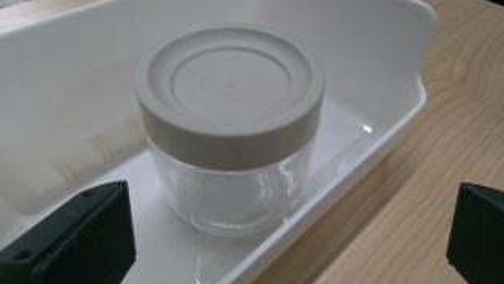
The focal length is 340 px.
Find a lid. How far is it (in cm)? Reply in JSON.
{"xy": [230, 82], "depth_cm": 14.5}
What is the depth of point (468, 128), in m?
0.264
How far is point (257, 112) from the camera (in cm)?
13.2
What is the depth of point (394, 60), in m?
0.215
